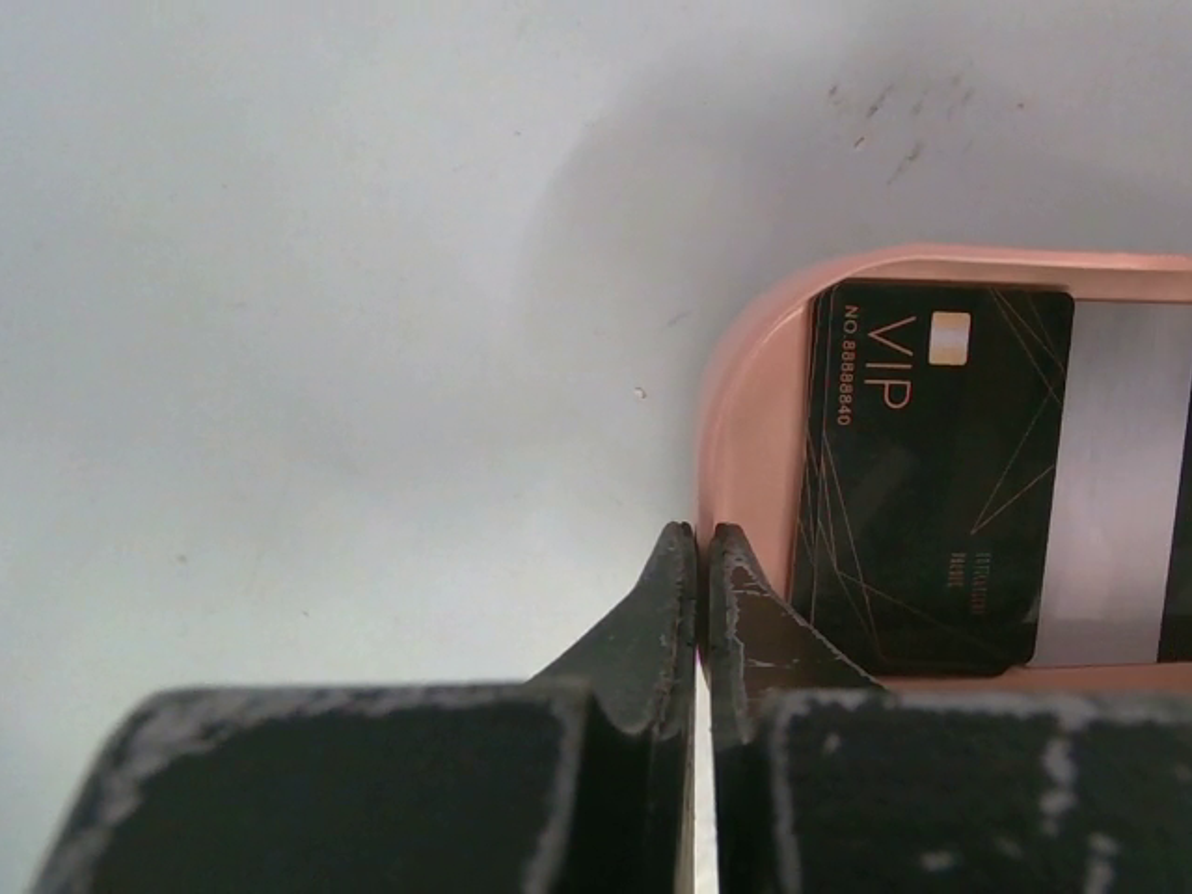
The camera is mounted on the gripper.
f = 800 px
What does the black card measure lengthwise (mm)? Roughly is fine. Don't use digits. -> Eighty-five millimetres.
